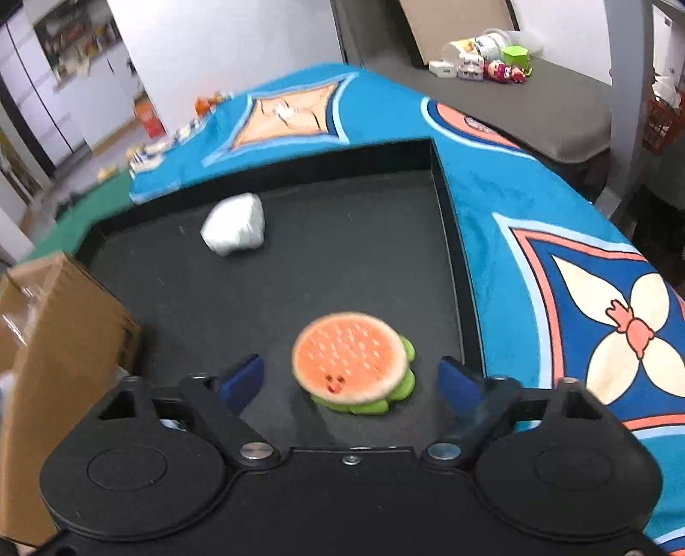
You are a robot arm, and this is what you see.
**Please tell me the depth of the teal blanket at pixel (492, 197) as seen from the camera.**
Approximately 21.5 cm.

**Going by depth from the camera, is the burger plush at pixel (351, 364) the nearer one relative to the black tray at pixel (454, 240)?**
Yes.

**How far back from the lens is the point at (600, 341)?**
That's 14.3 cm.

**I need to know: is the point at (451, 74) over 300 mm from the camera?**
Yes.

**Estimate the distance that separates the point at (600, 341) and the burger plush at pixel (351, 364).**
14.5 cm

